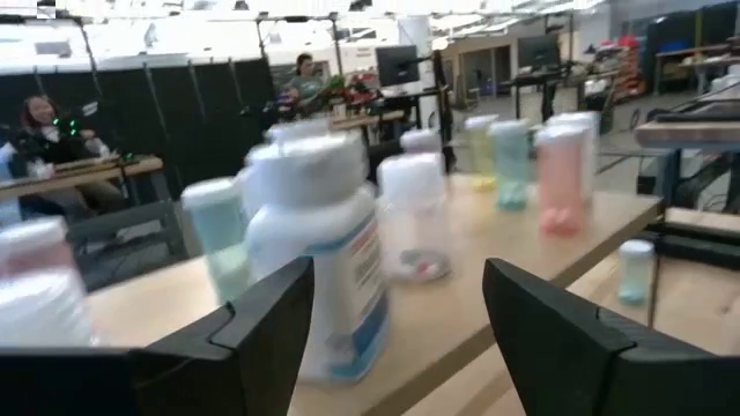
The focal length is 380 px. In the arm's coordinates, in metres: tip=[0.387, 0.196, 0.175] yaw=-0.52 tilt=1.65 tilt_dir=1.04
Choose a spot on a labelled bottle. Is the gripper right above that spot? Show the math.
Labelled bottle: pixel (330, 266)
Where the gripper would land: (420, 397)
Error right in the picture ≈ -0.023 m
Error up in the picture ≈ 0.009 m
Picture right, in the arm's axes = (cos(yaw), sin(yaw)) = (cos(-0.52), sin(-0.52)) = (0.868, -0.497)
Picture up, in the arm's axes = (-sin(yaw), cos(yaw)) = (0.497, 0.868)
Move = error right × picture right + error up × picture up = -0.023 × (0.868, -0.497) + 0.009 × (0.497, 0.868) = (-0.015, 0.019) m
Goal = tip + move = (0.387, 0.196) + (-0.015, 0.019) = (0.372, 0.215) m
Distance to move = √((-0.015)² + 0.019²) = 0.024 m
Lined up (within 0.02 m)? 0.024 ≥ 0.02, so no
